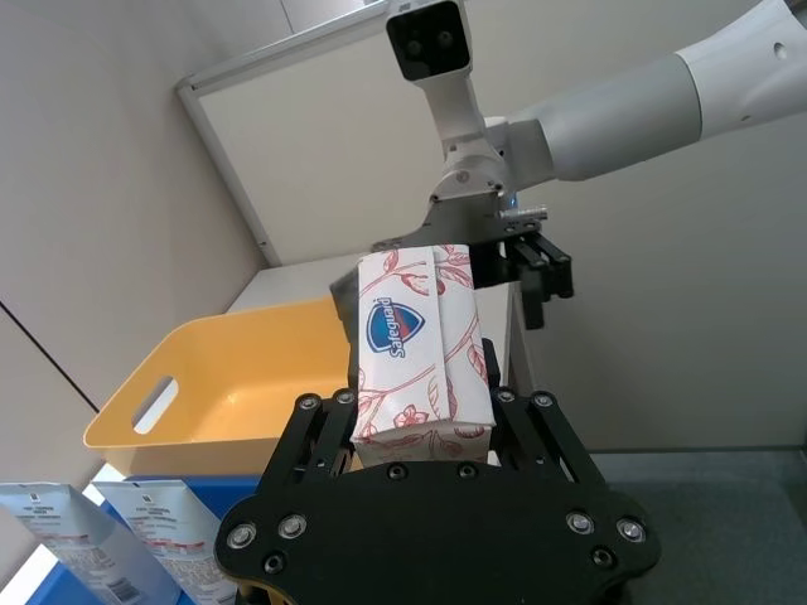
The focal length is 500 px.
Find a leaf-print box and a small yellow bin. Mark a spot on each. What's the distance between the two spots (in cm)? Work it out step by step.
Leaf-print box: at (424, 400), depth ≈ 14.1 cm
Small yellow bin: at (240, 366), depth ≈ 56.1 cm
Difference in the image plane ≈ 19.5 cm
Depth difference = 56.1 − 14.1 = 42.0 cm
Total distance = √(difference in the image plane² + depth difference²) = √(19.5² + 42.0²) = 46.3 cm
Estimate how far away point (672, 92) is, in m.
0.338
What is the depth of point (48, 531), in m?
0.361
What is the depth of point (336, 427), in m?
0.145
